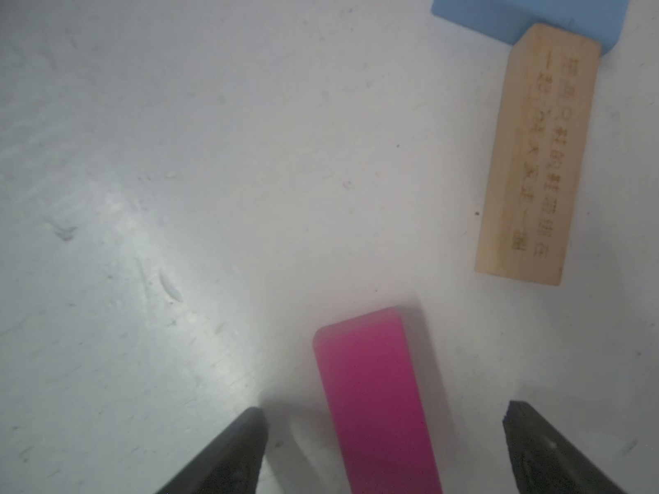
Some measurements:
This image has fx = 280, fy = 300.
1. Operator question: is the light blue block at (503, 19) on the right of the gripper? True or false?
true
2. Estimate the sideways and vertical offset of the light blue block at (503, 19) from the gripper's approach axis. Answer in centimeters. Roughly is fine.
right by 4 centimetres / up by 11 centimetres
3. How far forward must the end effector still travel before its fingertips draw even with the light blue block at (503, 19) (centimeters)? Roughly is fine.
5 centimetres
